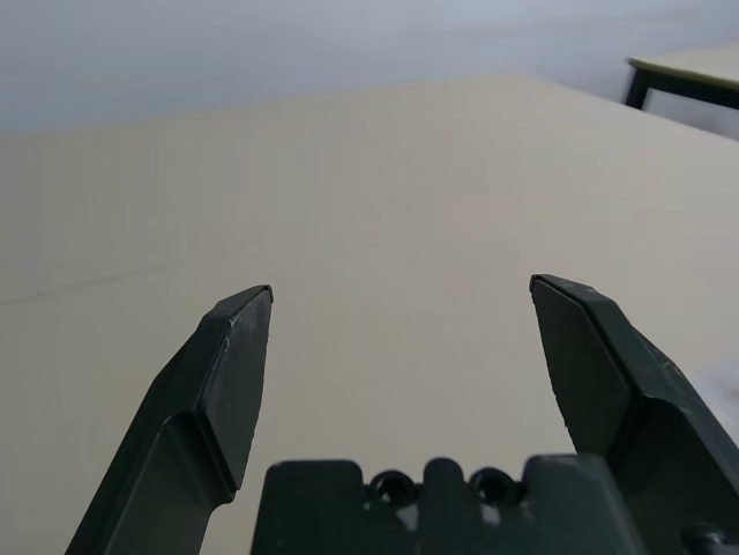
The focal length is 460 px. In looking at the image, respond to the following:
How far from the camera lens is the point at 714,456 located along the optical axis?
6.6 cm

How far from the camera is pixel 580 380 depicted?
0.323 ft

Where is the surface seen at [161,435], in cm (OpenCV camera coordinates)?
(-3.4, 2.6, 7.4)

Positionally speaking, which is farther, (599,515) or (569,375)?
(569,375)

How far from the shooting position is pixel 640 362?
0.08 m

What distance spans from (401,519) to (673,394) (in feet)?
0.17

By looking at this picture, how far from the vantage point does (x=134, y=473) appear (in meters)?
0.07

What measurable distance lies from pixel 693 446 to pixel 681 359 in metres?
0.37

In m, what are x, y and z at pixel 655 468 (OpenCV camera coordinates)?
(0.049, 0.033, 0.077)

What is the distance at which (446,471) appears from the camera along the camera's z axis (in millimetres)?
63

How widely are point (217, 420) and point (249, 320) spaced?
30mm

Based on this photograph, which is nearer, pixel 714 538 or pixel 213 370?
pixel 714 538

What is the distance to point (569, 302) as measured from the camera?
0.10 m

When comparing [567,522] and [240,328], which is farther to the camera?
[240,328]

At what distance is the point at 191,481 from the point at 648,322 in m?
0.43

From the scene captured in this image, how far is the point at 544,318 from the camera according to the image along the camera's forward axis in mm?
118

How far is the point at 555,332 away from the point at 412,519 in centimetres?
6.8

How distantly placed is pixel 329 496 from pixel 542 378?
0.32 metres

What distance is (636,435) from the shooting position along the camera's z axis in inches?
3.15

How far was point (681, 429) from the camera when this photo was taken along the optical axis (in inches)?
2.83

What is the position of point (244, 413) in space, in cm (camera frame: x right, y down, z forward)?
(-2.8, 2.9, 10.0)
